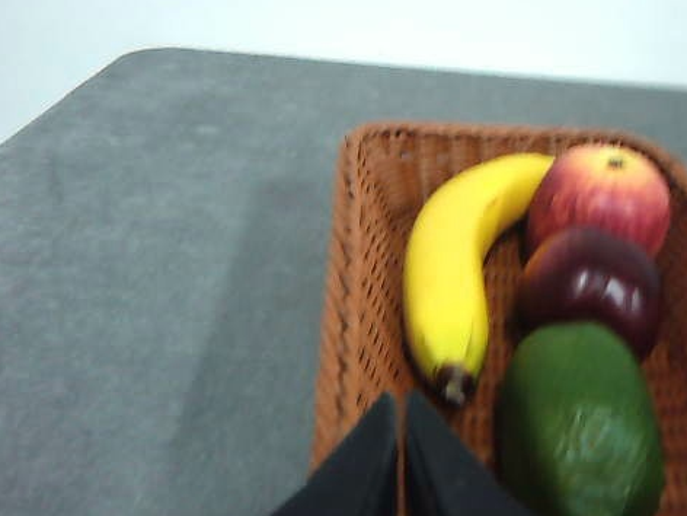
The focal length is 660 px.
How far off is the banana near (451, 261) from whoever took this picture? I'd estimate 29.3 cm.
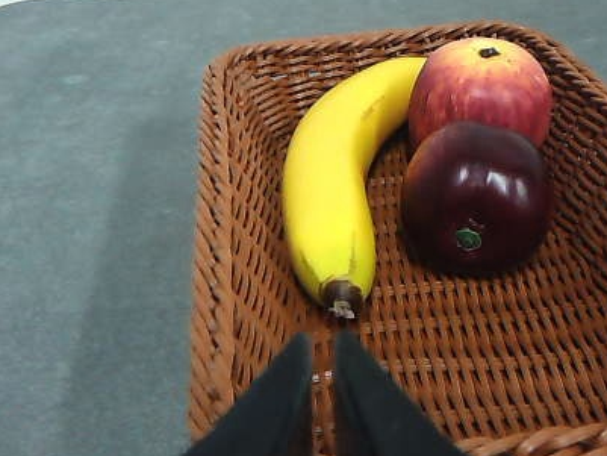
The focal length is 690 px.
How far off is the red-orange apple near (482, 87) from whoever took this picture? I'd estimate 31.0 cm.
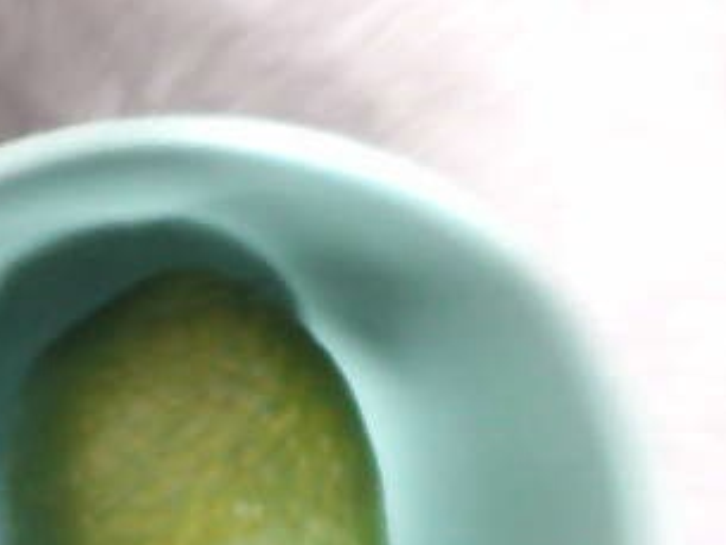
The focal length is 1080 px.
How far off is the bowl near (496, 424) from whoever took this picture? I'd estimate 17.6 cm.
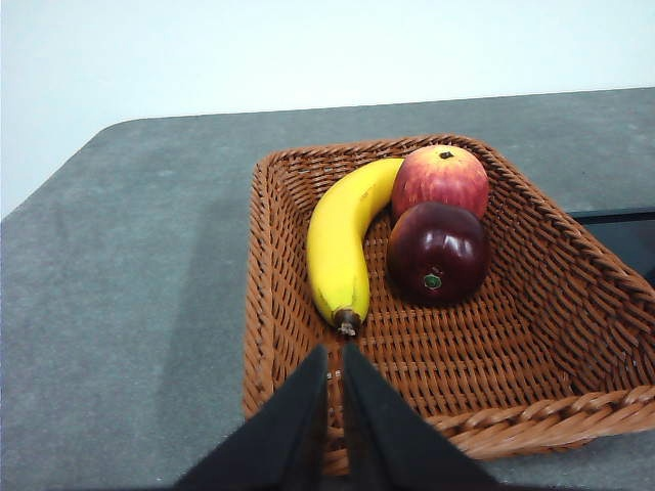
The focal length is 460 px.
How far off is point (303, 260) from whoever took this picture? I'd estimate 32.5 cm.
